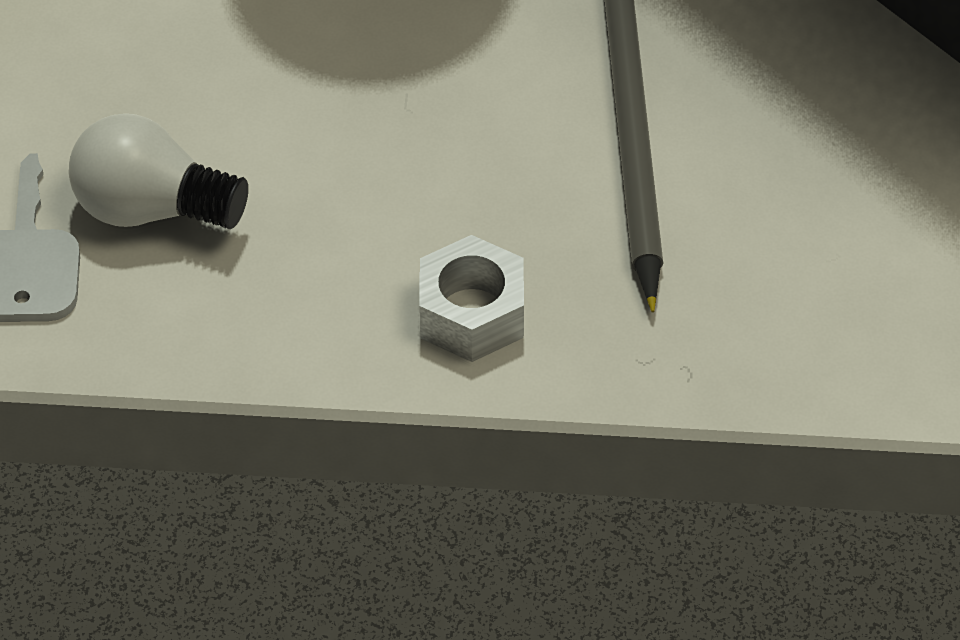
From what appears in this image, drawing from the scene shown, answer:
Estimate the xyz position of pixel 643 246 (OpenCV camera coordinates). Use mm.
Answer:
(41, -18, 824)

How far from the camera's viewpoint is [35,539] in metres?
1.739

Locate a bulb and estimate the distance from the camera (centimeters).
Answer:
(148,177), 81.8 centimeters

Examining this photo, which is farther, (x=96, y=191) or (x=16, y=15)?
(x=16, y=15)

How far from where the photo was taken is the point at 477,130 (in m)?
0.858

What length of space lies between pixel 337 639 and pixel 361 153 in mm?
875

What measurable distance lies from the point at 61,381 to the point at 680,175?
168 mm

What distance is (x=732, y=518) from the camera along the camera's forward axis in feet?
5.729

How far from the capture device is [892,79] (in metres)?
0.868

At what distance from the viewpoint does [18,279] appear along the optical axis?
82.4 centimetres

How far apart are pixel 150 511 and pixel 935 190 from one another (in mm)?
960

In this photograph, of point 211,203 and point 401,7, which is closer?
point 211,203

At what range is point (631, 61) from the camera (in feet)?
2.827

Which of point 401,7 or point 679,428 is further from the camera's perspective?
point 401,7

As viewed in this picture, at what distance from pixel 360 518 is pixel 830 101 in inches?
35.89

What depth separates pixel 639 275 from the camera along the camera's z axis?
822 millimetres

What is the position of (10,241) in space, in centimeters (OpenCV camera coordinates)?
(-11.9, -2.0, 83.1)

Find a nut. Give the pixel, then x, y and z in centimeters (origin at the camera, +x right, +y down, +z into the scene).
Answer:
(465, 273), at (-0.4, -1.2, 82.0)

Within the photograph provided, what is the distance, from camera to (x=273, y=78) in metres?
0.869
